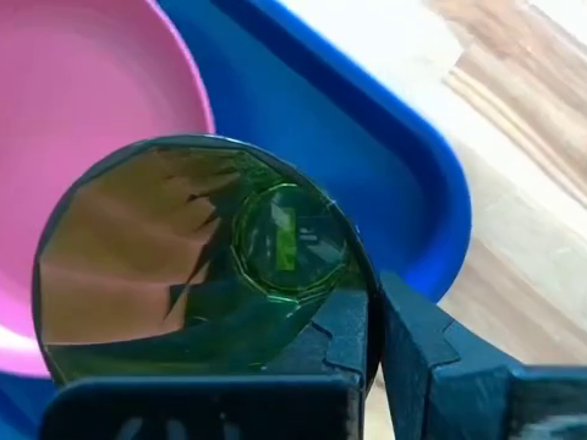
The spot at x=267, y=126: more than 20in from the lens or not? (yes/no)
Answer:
no
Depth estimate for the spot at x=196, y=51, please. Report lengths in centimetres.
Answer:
25.6
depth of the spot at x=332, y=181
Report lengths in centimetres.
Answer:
23.6
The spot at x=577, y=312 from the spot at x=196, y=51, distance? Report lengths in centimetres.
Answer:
27.3
